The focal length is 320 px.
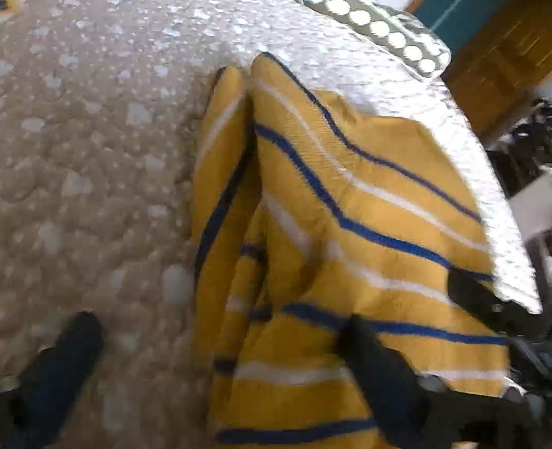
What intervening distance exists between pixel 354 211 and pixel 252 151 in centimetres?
5.8

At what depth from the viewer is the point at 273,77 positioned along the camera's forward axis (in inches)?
6.06

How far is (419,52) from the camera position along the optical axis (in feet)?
1.940

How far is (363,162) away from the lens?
14.3 cm

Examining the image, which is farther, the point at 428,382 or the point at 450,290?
the point at 450,290

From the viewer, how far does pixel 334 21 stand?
501mm

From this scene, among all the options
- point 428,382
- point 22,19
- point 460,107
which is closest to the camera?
point 428,382

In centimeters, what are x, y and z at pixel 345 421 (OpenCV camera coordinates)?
(2.5, 6.1, 8.6)

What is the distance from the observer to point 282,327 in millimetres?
90

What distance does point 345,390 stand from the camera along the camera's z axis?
0.296 ft

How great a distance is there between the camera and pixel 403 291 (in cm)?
12.0

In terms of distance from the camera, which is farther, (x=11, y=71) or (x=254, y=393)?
(x=11, y=71)

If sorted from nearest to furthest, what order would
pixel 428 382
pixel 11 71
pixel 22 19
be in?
pixel 428 382
pixel 11 71
pixel 22 19

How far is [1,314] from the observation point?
0.255ft

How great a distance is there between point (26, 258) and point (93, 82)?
11.3 cm

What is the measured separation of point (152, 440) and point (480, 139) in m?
2.946

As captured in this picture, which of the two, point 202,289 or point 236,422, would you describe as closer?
point 236,422

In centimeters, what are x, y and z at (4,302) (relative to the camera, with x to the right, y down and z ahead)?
(-9.5, 2.8, 8.1)

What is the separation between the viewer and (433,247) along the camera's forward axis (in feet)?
0.483

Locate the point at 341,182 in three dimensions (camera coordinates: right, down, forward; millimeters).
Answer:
(26, -16, 125)

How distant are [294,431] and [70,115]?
16.8 cm

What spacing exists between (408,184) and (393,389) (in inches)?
4.38
